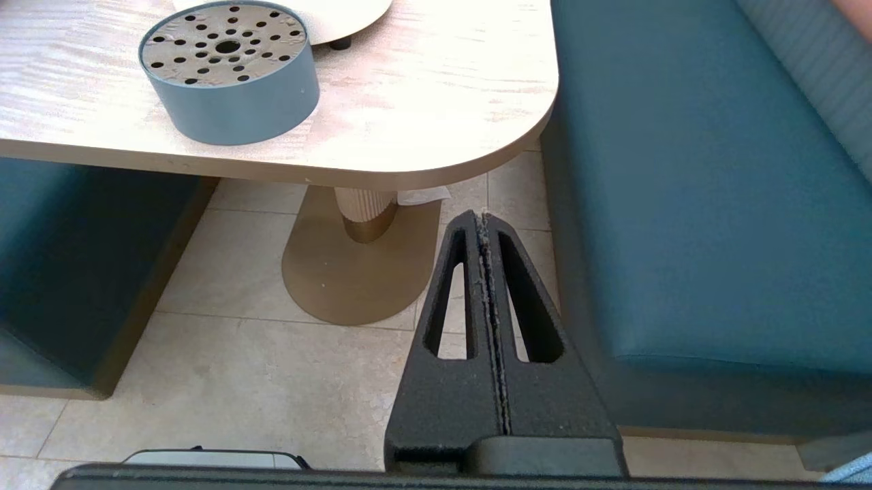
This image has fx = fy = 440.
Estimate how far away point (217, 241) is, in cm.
114.9
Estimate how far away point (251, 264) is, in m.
1.108
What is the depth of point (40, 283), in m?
0.693
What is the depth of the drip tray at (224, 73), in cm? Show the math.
Actual size ≈ 10.9 cm
Opposite edges: (154, 89), (311, 55)
Size in the image = sqrt((311 - 154)^2 + (89 - 55)^2) = 161 px
Distance from the camera = focal length * actual size / size in the image = 440 * 10.9 / 161 = 29.8 cm
